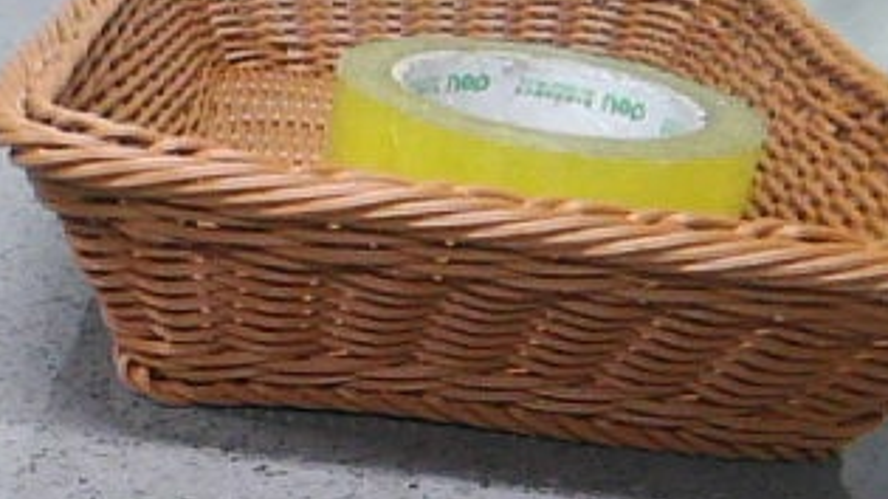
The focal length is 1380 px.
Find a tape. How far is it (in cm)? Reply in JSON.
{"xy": [672, 142], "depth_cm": 32.8}
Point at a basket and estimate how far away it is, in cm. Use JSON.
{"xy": [266, 277], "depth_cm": 28.2}
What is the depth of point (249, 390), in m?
0.32
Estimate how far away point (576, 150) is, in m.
0.31
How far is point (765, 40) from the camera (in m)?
0.49
